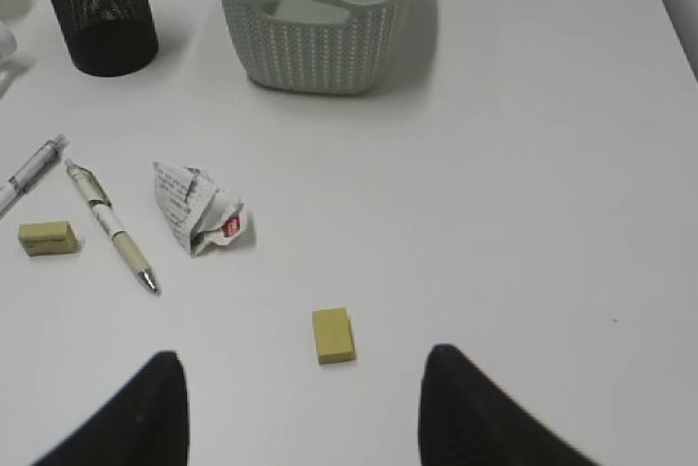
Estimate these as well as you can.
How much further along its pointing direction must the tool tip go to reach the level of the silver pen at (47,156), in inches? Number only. 14.9
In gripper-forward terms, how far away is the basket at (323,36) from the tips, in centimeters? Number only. 40.5
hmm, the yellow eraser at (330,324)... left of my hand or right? right
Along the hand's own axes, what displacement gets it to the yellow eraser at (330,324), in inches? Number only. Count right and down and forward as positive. 0.7, 4.6, 9.1
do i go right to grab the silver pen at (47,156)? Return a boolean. False
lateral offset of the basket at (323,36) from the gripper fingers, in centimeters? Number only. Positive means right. 2.1
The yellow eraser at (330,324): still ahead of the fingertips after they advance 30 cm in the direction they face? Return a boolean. False
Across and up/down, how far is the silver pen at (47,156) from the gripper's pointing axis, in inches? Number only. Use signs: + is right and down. -7.4, 2.0
